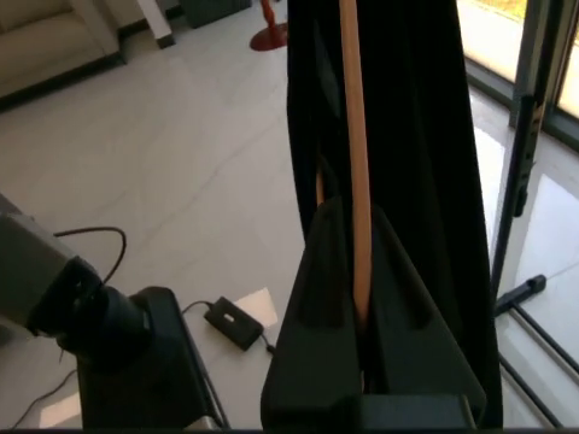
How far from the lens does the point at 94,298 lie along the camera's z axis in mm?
419

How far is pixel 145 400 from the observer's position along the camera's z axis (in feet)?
1.375

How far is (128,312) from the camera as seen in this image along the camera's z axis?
455 millimetres

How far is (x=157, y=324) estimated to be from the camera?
0.485 meters

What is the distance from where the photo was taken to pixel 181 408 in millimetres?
404

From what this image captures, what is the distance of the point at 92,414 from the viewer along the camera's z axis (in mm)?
425

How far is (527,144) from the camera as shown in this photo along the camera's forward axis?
0.543m

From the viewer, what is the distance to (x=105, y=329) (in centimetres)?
42.8

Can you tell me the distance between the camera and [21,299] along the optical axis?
36.2cm
